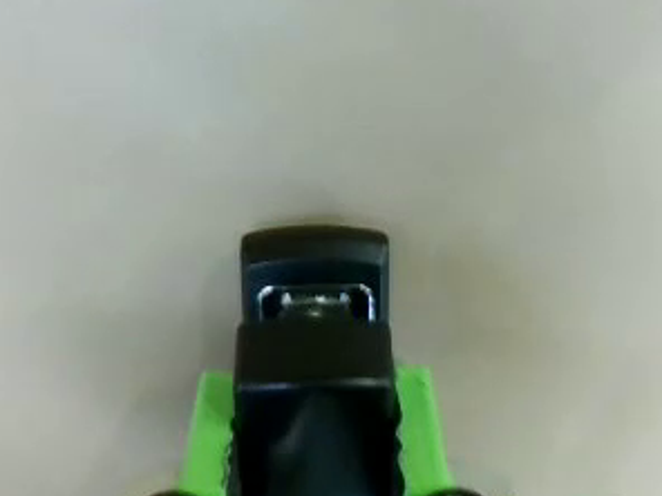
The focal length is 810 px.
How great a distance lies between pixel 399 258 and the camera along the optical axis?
19.5 cm

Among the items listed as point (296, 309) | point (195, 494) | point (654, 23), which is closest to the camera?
point (195, 494)

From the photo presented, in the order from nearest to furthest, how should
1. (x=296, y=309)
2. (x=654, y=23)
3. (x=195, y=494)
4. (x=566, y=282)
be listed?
(x=195, y=494)
(x=296, y=309)
(x=654, y=23)
(x=566, y=282)

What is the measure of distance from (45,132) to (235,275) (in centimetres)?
5.7

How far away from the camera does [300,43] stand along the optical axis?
175 mm

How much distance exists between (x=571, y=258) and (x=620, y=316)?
0.023 meters

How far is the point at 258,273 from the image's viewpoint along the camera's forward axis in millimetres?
155

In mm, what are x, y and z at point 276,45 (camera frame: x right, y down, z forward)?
(-12, -44, 175)

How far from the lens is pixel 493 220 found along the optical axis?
192 millimetres

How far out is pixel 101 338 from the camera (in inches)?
7.87

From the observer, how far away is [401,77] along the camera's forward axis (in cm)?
17.9

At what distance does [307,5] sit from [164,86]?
0.121 feet

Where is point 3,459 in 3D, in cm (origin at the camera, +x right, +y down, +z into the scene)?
(-9.2, 6.2, 21.4)

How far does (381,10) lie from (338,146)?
1.28 inches

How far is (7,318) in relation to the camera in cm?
19.7

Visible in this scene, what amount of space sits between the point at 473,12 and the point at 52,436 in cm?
15.5

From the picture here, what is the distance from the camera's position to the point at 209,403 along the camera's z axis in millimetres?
136

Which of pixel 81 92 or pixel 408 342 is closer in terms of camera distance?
pixel 81 92

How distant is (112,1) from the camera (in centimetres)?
16.9

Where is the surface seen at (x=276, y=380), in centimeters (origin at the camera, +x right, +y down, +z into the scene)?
(-0.9, 2.1, 12.7)

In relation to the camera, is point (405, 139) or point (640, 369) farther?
point (640, 369)

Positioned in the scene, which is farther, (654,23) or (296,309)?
(654,23)

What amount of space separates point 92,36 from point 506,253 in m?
0.110
